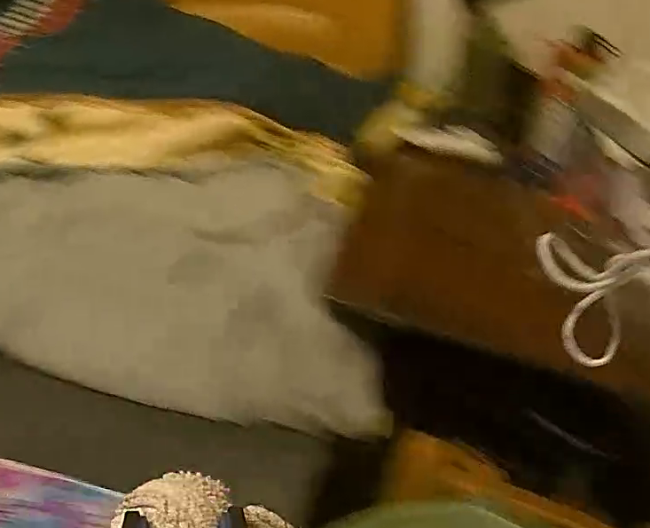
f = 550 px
The picture puts the grey blanket at [48, 282] at a depth of 442 mm.
Of the spot at pixel [68, 15] and the spot at pixel [430, 500], nearest the camera position is the spot at pixel [430, 500].
In this photo, of the spot at pixel [534, 223] and the spot at pixel [285, 350], the more distant one is the spot at pixel [534, 223].
The camera is separated from the spot at pixel [245, 259] by 463 mm.
The distance from the camera to the spot at pixel [557, 410] comes out to 586 mm.
